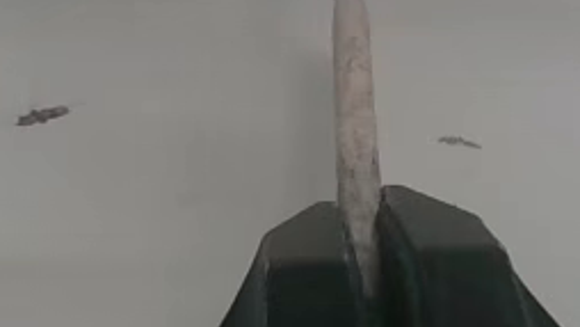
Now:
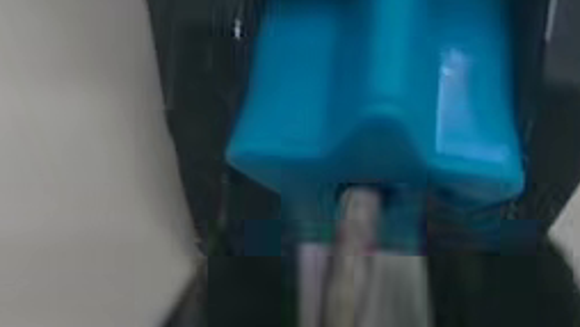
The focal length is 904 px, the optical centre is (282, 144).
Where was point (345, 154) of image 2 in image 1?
moved
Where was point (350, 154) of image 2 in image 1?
moved
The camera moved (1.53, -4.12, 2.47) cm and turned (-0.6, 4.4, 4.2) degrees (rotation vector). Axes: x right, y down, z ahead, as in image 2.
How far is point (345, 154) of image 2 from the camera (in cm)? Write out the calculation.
Match in image 1: it moved, so can't triangulate
Estimated depth ≈ 9.5 cm
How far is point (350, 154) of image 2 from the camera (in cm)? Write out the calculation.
Match in image 1: it moved, so can't triangulate
Estimated depth ≈ 9.4 cm
